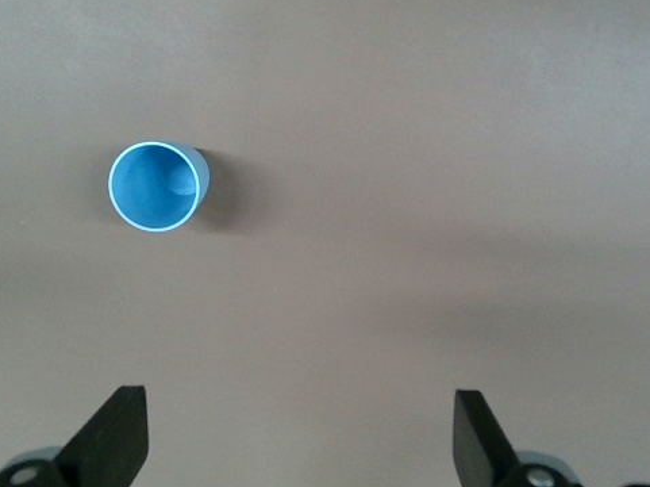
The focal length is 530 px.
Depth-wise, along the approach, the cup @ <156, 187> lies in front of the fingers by 37.4 centimetres.
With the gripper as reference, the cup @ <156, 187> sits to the left.
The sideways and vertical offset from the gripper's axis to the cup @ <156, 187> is 17.2 centimetres to the left and 4.0 centimetres up.
